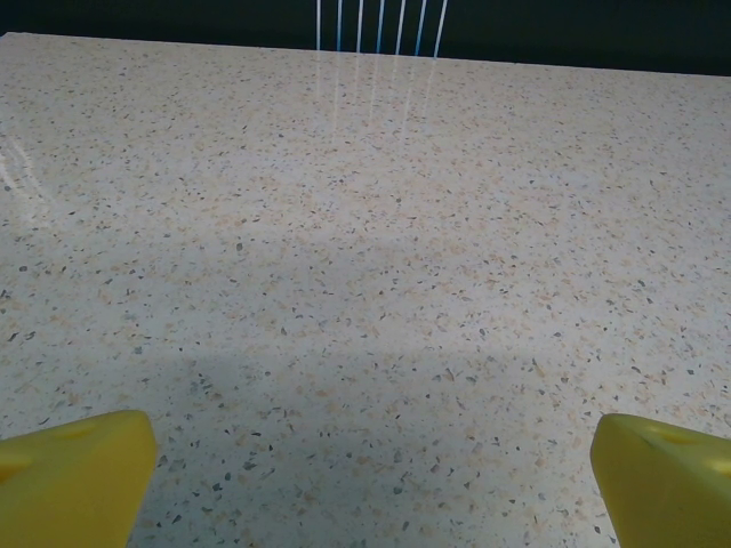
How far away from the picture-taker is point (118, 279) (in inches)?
8.22

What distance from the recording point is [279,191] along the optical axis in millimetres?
261

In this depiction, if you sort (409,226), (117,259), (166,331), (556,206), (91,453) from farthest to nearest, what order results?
(556,206), (409,226), (117,259), (166,331), (91,453)

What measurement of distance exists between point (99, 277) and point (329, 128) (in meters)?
0.177

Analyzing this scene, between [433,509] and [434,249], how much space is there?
0.129m

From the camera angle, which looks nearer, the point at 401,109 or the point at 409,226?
the point at 409,226

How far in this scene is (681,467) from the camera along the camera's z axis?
0.068 m

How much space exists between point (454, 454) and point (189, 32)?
0.415 m

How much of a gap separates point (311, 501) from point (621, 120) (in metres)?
0.364

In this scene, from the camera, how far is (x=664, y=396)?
19.0 cm

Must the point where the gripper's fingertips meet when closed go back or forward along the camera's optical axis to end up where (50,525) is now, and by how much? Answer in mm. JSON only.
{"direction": "back", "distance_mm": 27}

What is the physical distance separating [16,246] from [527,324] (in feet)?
0.828

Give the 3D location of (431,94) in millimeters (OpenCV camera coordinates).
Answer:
(53, -144, 357)

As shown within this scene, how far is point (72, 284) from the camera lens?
20.5cm

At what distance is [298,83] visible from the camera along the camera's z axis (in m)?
0.351

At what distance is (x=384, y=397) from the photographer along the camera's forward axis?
180 mm

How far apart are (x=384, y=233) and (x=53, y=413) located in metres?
0.168

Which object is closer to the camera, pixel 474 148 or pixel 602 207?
pixel 602 207

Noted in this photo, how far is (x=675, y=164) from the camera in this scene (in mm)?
317

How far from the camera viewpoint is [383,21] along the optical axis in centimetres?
39.9

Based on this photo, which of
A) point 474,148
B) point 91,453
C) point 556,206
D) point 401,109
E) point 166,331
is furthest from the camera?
point 401,109

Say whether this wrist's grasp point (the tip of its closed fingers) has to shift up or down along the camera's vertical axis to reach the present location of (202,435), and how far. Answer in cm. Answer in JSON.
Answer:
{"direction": "down", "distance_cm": 2.6}

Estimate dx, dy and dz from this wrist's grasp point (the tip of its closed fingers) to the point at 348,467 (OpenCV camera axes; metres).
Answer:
(-0.007, 0.036, 0.068)

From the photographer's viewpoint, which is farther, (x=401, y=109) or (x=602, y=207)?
(x=401, y=109)

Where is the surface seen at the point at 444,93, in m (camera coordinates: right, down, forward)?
(0.065, -0.147, 0.360)

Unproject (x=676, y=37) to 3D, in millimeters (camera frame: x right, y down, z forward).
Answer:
(303, -230, 429)

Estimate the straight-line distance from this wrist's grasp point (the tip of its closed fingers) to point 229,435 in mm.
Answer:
93
